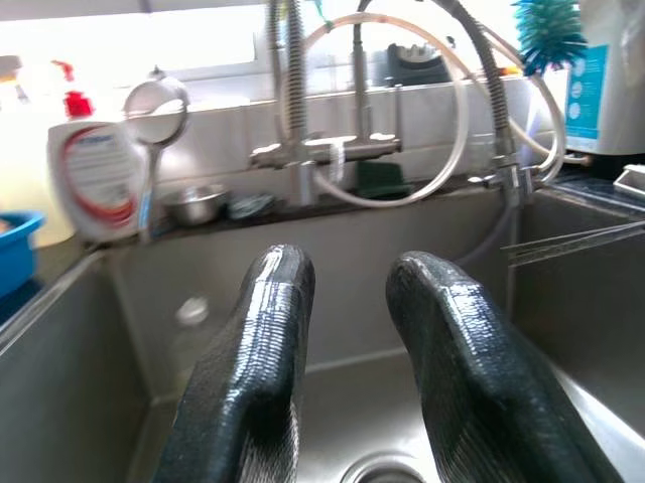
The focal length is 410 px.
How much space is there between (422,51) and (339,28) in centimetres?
15.7

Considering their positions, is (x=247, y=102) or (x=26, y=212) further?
(x=247, y=102)

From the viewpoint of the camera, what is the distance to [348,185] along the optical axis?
0.53 m

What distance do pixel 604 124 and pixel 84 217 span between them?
593 millimetres

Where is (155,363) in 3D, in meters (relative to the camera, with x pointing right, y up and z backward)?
(-0.214, -0.157, -0.500)

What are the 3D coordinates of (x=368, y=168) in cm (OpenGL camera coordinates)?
(5.5, 9.3, -53.4)

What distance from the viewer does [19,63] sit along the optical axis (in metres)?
0.41

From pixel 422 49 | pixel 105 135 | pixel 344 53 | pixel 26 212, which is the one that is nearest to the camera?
pixel 26 212

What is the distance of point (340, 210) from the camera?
0.48 metres

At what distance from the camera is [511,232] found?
0.54m

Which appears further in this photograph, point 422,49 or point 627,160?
point 422,49

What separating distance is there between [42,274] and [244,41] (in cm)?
38.9

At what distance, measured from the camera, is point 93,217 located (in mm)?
435

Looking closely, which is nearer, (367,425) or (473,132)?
(367,425)

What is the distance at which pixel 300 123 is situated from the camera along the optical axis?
12.12 inches

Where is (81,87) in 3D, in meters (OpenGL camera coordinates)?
(-0.262, 0.162, -0.426)

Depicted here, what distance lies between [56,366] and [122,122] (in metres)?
0.26

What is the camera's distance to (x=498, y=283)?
0.56 metres

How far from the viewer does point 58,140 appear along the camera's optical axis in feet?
1.35

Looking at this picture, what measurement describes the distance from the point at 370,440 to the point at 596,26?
531 mm

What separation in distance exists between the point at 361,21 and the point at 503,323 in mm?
464

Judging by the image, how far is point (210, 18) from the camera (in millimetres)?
512

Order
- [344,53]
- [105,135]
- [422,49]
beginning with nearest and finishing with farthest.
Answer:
[105,135] < [344,53] < [422,49]
